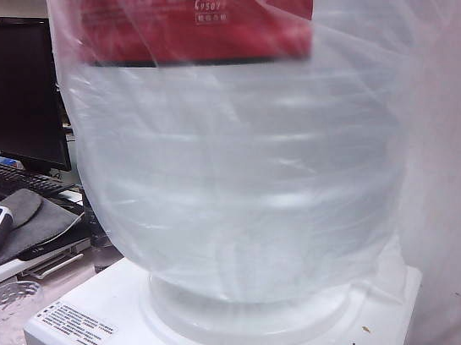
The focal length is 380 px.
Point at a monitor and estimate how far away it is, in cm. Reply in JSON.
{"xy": [10, 106], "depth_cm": 96.5}
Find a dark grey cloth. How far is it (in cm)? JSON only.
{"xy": [50, 220], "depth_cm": 83.2}
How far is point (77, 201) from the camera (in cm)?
95.8
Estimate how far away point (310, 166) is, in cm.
21.6
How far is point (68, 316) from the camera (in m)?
0.343
